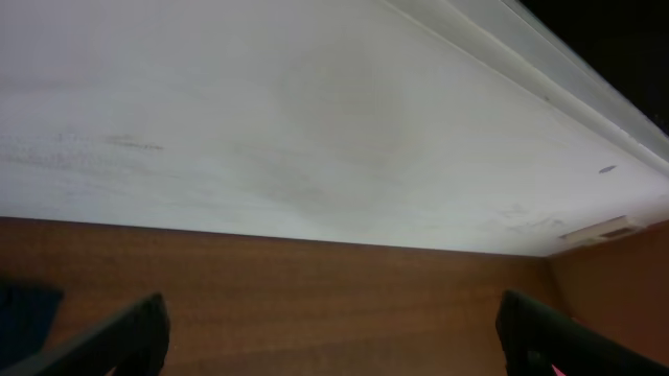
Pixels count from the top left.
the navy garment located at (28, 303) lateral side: left
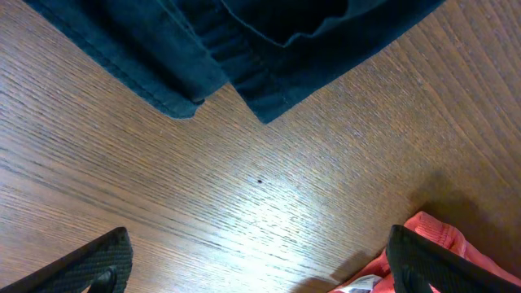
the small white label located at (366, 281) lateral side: right
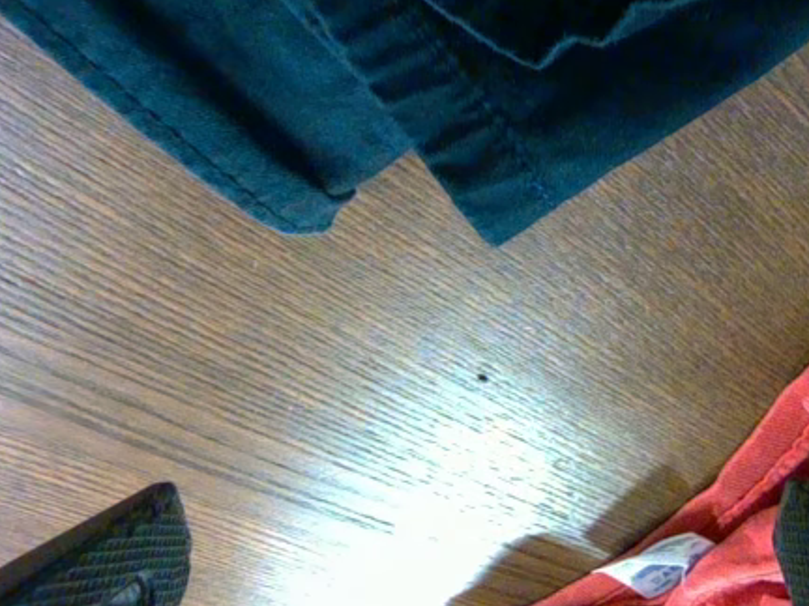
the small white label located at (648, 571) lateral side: right
